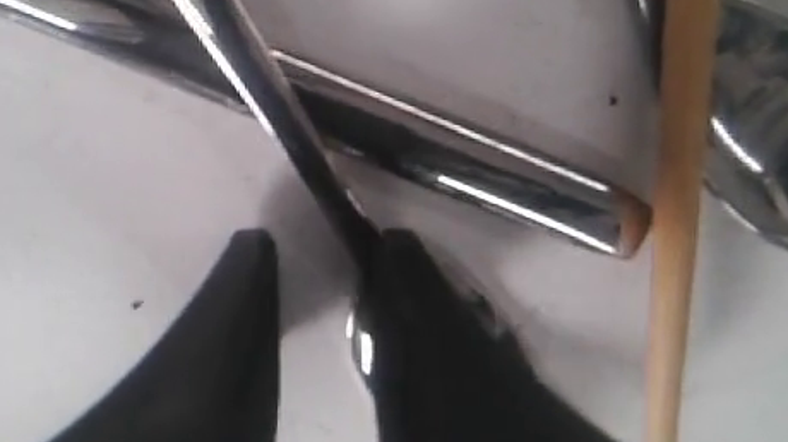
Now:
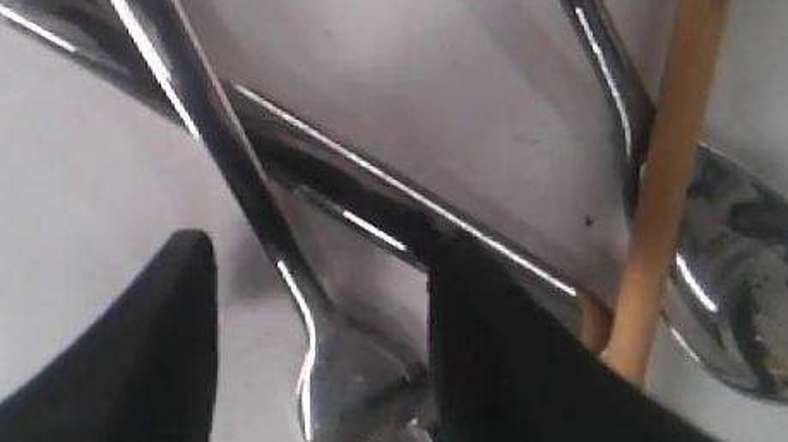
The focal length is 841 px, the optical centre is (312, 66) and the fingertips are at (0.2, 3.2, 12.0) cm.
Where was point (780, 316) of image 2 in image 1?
out of view
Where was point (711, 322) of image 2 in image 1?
[759, 185]
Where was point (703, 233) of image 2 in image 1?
[738, 91]
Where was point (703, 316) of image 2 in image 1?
[749, 178]
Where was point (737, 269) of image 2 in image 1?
[783, 124]
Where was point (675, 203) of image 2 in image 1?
[703, 63]
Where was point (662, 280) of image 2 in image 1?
[699, 150]
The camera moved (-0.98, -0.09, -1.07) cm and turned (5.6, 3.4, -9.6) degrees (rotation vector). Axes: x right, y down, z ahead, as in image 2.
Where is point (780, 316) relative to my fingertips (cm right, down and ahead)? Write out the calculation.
In image 1: out of view, so can't triangulate
Estimated depth ≈ 12.0 cm
Right of the camera = (x − centre x) × depth ÷ focal length = (780 − 312) × 12.0 ÷ 841 = 6.7 cm
Down from the camera = (y − centre y) × depth ÷ focal length = (316 − 66) × 12.0 ÷ 841 = 3.6 cm
Offset = (right, down, depth) − fingertips = (6.7, 3.6, 12.0) − (0.2, 3.2, 12.0) = (6.5, 0.4, 0.0) cm
Between the fingers? no
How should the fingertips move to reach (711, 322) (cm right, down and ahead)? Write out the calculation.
In image 1: (759, 185)
Lens distortion: small
Corrected for the turn = (759, 185) rotated by (-5.6, -3.4, 9.6) degrees = (674, 334)
Disparity in x = 674 − 711 = -37 px
Pixels from centre = 674 − 312 = 362 px
Depth = (focal length × move right − pixels from centre × move ahead) ÷ disparity = (841 × (-0.98) − 362 × (-1.07)) ÷ (-37) = (-824.18 − (-387.34)) ÷ (-37) = -436.84 ÷ (-37) = 11.8 cm
Right of the camera = (x − centre x) × depth ÷ focal length = (711 − 312) × 11.8 ÷ 841 = 5.6 cm
Down from the camera = (y − centre y) × depth ÷ focal length = (322 − 66) × 11.8 ÷ 841 = 3.6 cm
Offset = (right, down, depth) − fingertips = (5.6, 3.6, 11.8) − (0.2, 3.2, 12.0) = (5.4, 0.4, -0.2) cm
Between the fingers? no
